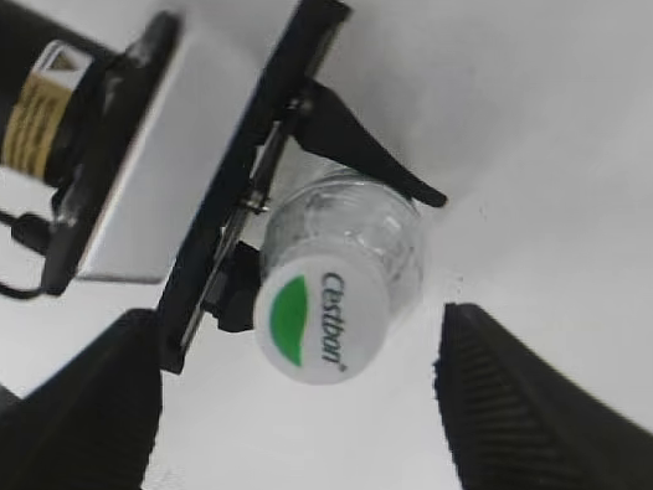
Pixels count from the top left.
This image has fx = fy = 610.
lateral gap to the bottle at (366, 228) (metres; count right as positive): 0.02
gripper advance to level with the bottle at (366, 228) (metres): 0.08
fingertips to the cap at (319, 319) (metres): 0.02
